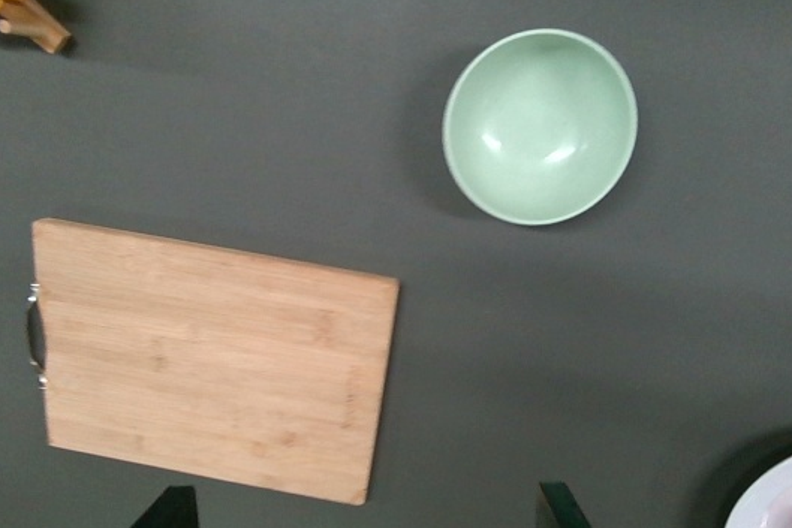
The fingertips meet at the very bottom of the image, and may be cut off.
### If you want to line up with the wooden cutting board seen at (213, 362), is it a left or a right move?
Left.

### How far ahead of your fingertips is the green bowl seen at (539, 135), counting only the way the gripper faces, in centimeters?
Approx. 30.7 cm.

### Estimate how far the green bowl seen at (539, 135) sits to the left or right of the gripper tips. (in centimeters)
Should be 11.5 cm right.

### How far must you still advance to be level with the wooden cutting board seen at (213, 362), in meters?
Estimated 0.378 m.

